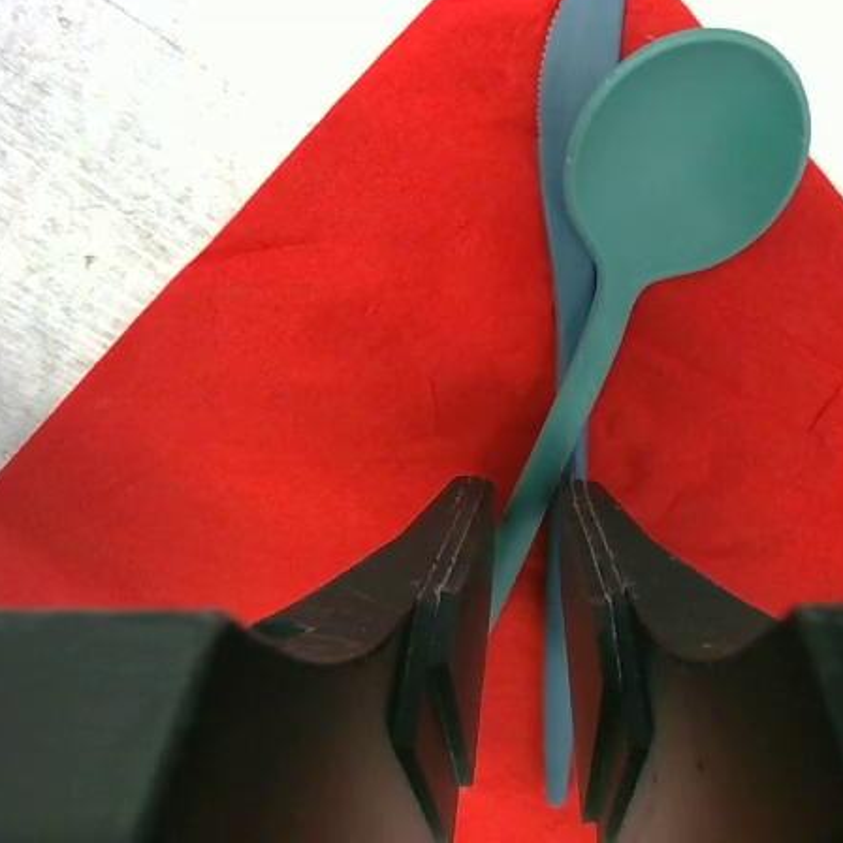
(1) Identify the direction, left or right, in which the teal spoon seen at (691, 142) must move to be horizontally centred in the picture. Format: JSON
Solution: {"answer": "left"}
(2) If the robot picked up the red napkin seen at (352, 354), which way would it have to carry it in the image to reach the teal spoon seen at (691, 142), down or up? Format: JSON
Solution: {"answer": "up"}
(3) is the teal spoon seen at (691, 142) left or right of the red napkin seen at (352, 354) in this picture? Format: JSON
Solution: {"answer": "right"}
